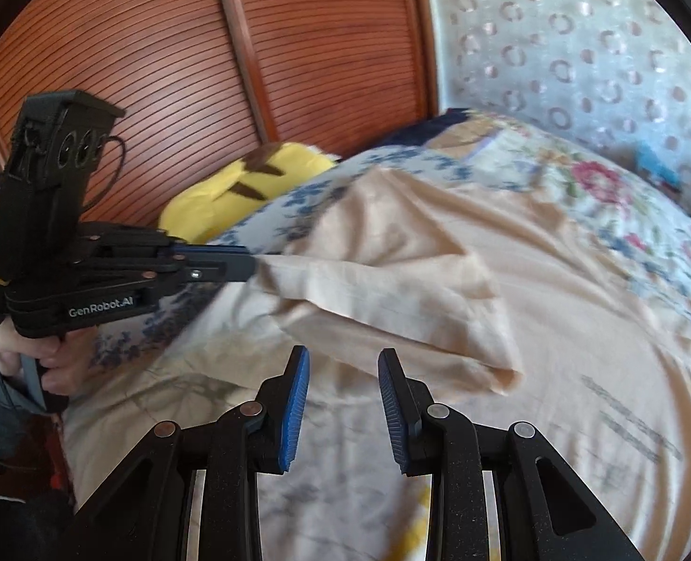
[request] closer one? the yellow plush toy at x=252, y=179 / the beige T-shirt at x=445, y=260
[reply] beige T-shirt
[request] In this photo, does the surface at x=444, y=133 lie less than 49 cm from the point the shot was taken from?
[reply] no
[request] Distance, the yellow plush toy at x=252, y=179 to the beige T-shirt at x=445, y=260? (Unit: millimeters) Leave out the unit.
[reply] 439
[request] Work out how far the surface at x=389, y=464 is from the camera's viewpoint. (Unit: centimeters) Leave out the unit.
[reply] 11.3
